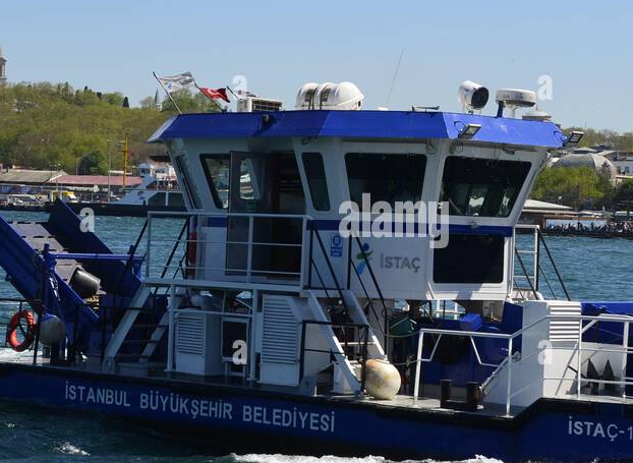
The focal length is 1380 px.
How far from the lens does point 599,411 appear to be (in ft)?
50.3

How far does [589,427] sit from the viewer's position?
15.4 meters

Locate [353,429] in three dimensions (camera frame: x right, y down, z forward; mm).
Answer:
(446, 2385, 16520)

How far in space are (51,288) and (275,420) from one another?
5.15m

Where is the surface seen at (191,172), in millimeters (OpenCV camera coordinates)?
(-1721, -816, 19266)

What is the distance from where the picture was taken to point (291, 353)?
17.5 m

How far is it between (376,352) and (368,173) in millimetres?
2271

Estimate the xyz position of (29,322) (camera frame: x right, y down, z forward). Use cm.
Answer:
(-434, 137, 2109)

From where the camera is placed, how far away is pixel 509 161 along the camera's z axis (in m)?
18.0

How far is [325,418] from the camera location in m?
16.7

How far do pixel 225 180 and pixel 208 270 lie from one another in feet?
4.07

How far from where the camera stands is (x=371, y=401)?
54.2ft

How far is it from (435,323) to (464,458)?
94.4 inches

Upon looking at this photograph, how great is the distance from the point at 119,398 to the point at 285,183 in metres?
3.67

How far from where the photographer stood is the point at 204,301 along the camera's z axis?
18893 mm

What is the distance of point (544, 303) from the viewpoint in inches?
621

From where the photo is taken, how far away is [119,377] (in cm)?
1873

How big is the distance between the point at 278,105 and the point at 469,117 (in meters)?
2.89
